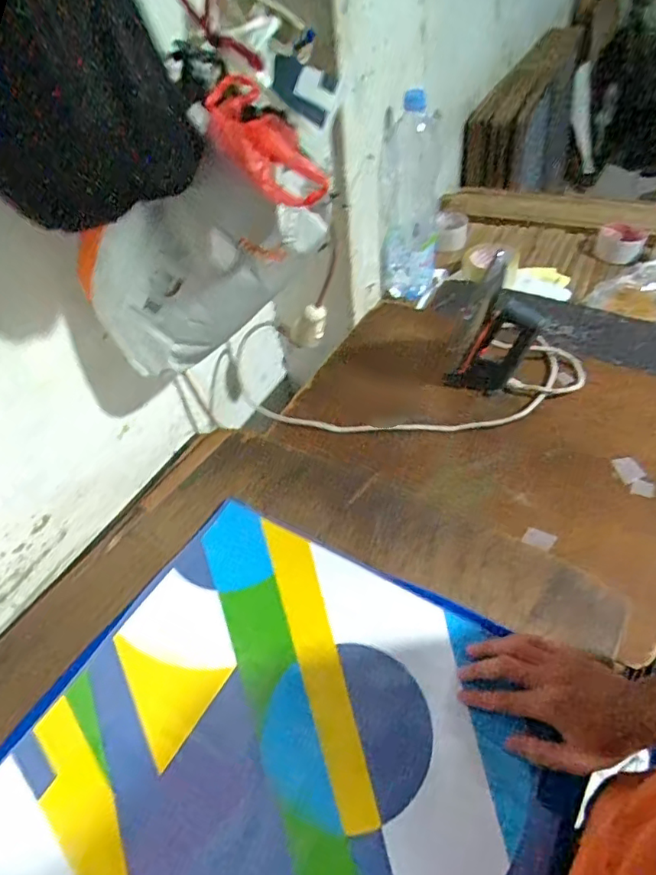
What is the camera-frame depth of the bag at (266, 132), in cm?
45.7
